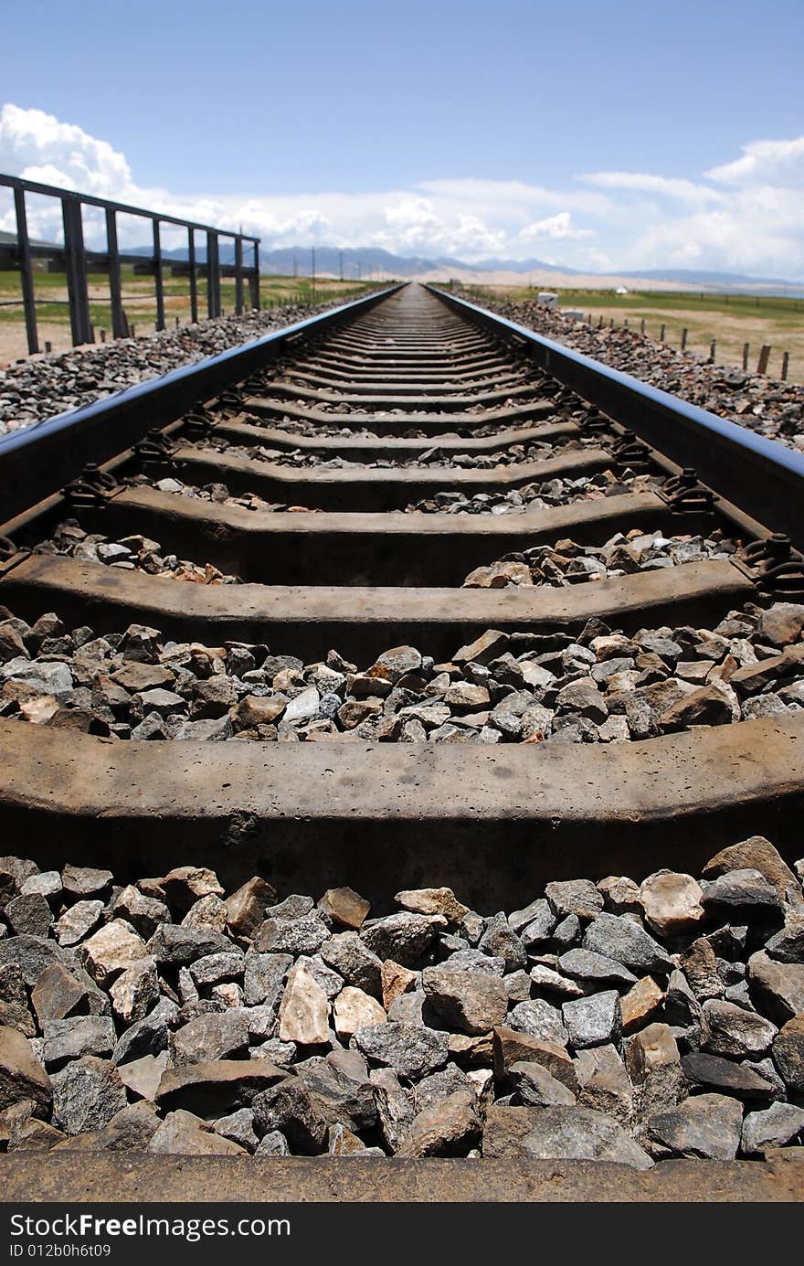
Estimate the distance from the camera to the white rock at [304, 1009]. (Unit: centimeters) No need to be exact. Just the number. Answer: 104
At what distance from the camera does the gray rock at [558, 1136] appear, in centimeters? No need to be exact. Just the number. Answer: 92
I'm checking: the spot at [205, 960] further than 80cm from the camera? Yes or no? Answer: Yes
